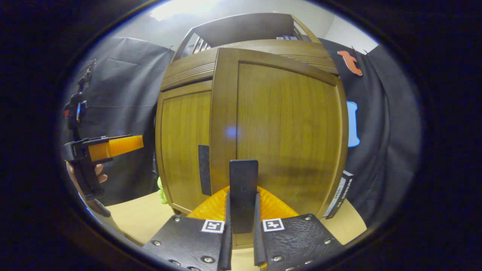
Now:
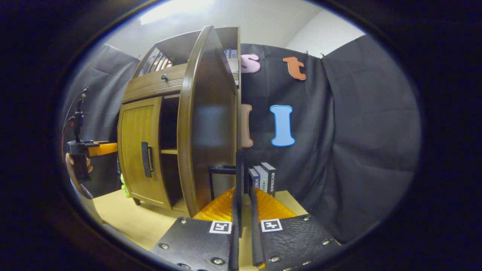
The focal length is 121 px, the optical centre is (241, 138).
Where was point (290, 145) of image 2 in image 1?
[356, 146]
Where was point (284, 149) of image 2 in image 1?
[350, 150]
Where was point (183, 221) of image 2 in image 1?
on the gripper
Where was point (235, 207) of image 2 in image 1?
on the gripper
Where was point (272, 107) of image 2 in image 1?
hidden
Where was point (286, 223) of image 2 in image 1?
on the gripper
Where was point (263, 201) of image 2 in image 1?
on the gripper
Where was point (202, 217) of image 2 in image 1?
on the gripper
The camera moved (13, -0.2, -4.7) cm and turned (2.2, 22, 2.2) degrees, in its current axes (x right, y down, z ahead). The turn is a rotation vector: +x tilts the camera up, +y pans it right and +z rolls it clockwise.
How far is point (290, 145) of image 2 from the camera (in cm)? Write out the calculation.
Match in image 1: (356, 146)
Lens distortion: too large to triangulate
Depth by eye ~ 73.9 cm
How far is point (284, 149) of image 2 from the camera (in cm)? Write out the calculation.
Match in image 1: (350, 150)
Lens distortion: too large to triangulate
Depth by eye ~ 74.2 cm
